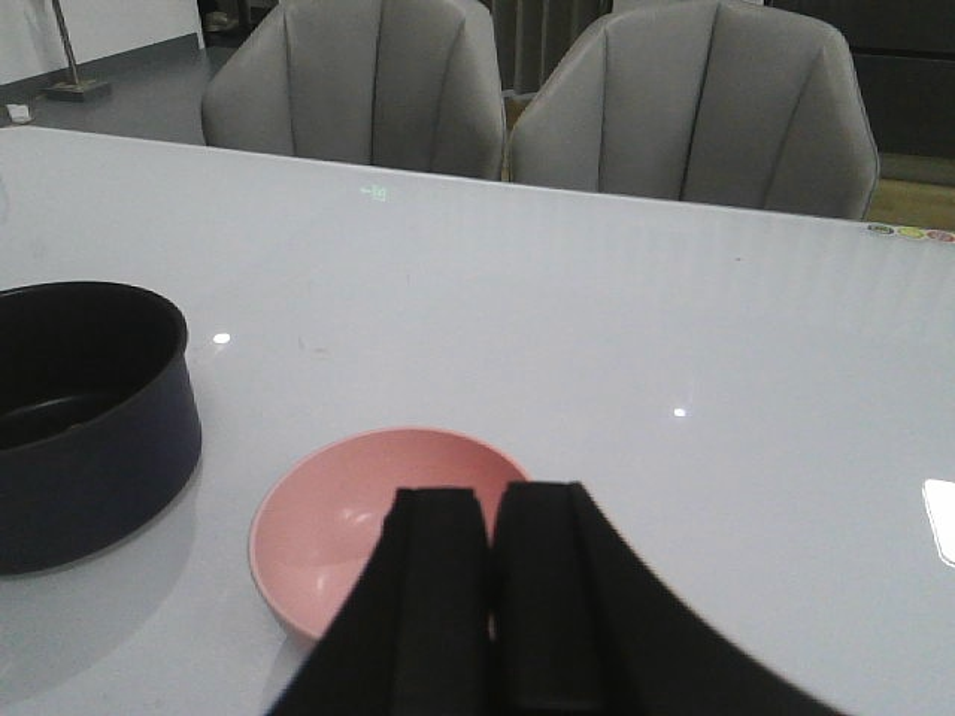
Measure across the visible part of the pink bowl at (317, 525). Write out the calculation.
Real size ≈ 13.0 cm
Edges: (256, 582), (479, 441)
Size in the image = √((479 − 256)² + (582 − 441)²) = 264 px
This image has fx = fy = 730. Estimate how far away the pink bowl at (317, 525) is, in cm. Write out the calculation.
Distance = focal length × real size ÷ size in the image = 730 × 13.0 ÷ 264 = 35.9 cm
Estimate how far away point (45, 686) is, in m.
0.327
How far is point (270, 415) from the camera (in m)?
0.490
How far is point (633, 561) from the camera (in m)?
0.092
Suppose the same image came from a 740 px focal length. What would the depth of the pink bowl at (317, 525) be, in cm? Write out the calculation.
Distance = focal length × real size ÷ size in the image = 740 × 13.0 ÷ 264 = 36.4 cm
